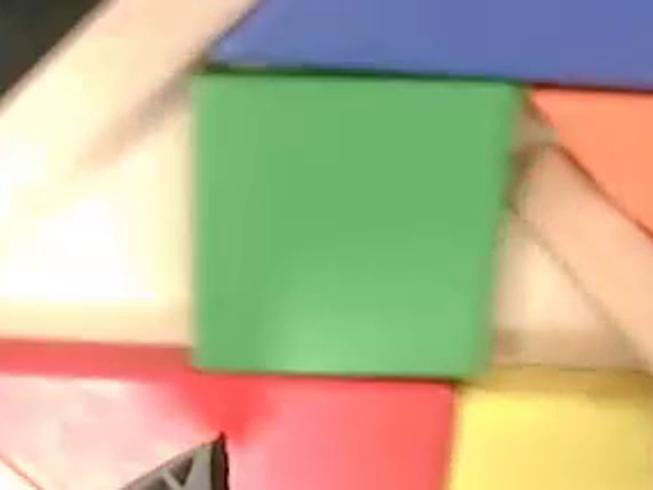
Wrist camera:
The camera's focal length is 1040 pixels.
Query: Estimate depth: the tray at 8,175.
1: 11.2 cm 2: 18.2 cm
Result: 1: 11.2 cm
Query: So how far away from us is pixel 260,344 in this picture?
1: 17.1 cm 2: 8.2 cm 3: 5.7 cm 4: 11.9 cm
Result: 4: 11.9 cm
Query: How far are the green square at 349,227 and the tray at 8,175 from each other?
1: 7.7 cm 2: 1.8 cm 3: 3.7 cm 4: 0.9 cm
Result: 3: 3.7 cm
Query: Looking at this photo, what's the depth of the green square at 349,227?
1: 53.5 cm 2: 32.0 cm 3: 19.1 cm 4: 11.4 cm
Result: 4: 11.4 cm
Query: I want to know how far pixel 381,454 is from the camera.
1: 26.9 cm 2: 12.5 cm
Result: 2: 12.5 cm
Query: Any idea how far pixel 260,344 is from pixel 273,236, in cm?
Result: 1.3 cm
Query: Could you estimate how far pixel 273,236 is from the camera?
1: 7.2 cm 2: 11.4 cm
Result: 2: 11.4 cm
